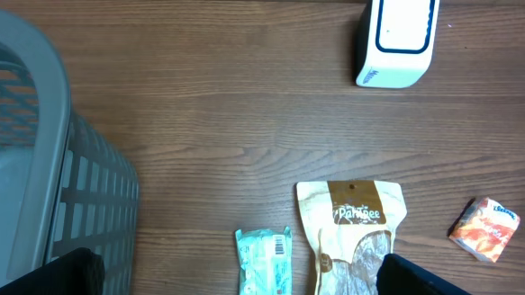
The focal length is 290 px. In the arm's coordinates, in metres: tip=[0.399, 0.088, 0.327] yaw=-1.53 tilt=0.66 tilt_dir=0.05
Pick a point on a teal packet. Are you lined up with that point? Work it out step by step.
Teal packet: pixel (264, 245)
Where the gripper would land, going straight down: (238, 233)
Offset right in the picture ≈ 0.035 m
Offset up in the picture ≈ -0.016 m
Picture right, in the arm's axes = (cos(yaw), sin(yaw)) = (cos(-1.53), sin(-1.53)) = (0.041, -0.999)
Picture up, in the arm's axes = (-sin(yaw), cos(yaw)) = (0.999, 0.041)
Move = offset right × picture right + offset up × picture up = 0.035 × (0.041, -0.999) + (-0.016) × (0.999, 0.041) = (-0.015, -0.036) m
New position = tip + move = (0.399, 0.088) + (-0.015, -0.036) = (0.384, 0.052) m
Distance to move = √((-0.015)² + (-0.036)²) = 0.039 m
Lined up (within 0.02 m)? 0.039 ≥ 0.02, so no
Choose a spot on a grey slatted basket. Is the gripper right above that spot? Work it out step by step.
Grey slatted basket: pixel (43, 183)
Where the gripper would land, going straight down: (238, 233)
Offset right in the picture ≈ -0.088 m
Offset up in the picture ≈ 0.030 m
Picture right, in the arm's axes = (cos(yaw), sin(yaw)) = (cos(-1.53), sin(-1.53)) = (0.041, -0.999)
Picture up, in the arm's axes = (-sin(yaw), cos(yaw)) = (0.999, 0.041)
Move = offset right × picture right + offset up × picture up = -0.088 × (0.041, -0.999) + 0.030 × (0.999, 0.041) = (0.026, 0.089) m
New position = tip + move = (0.399, 0.088) + (0.026, 0.089) = (0.425, 0.177) m
Distance to move = √(0.026² + 0.089²) = 0.093 m
Lined up (within 0.02 m)? 0.093 ≥ 0.02, so no
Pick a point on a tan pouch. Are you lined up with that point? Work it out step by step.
Tan pouch: pixel (354, 210)
Where the gripper would land, going straight down: (238, 233)
Offset right in the picture ≈ 0.154 m
Offset up in the picture ≈ 0.032 m
Picture right, in the arm's axes = (cos(yaw), sin(yaw)) = (cos(-1.53), sin(-1.53)) = (0.041, -0.999)
Picture up, in the arm's axes = (-sin(yaw), cos(yaw)) = (0.999, 0.041)
Move = offset right × picture right + offset up × picture up = 0.154 × (0.041, -0.999) + 0.032 × (0.999, 0.041) = (0.038, -0.153) m
New position = tip + move = (0.399, 0.088) + (0.038, -0.153) = (0.437, -0.065) m
Distance to move = √(0.038² + (-0.153)²) = 0.158 m
Lined up (within 0.02 m)? 0.158 ≥ 0.02, so no
